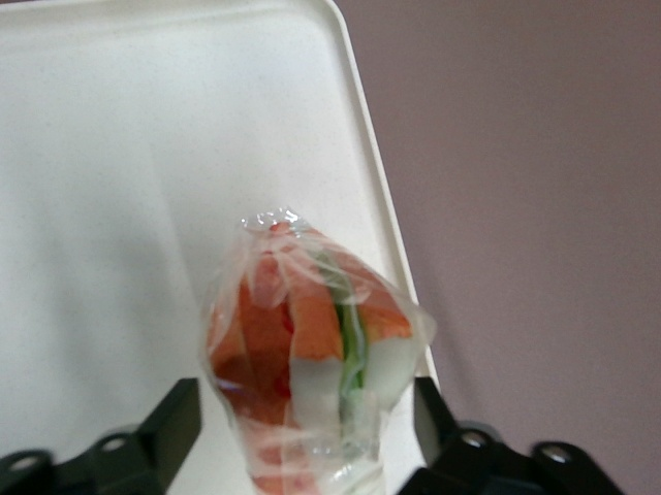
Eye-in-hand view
The picture puts point (257,329) at a depth of 12 centimeters.
The picture puts point (280,103) at a depth of 21 centimeters.
The picture puts point (382,212) at a depth of 21 centimeters.
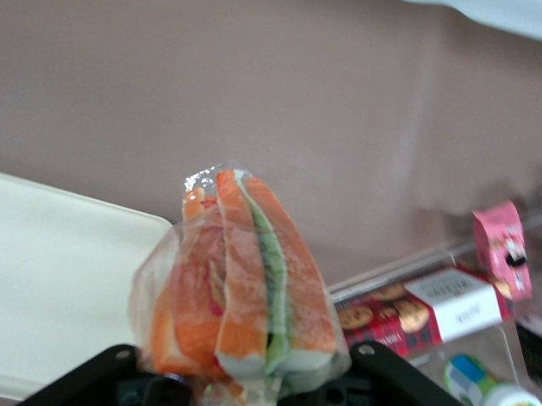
The picture puts point (442,96) at a depth of 47 centimeters.
The picture puts point (185,39) at a depth of 44 centimeters.
The picture puts point (47,337) at a depth of 43 centimeters.
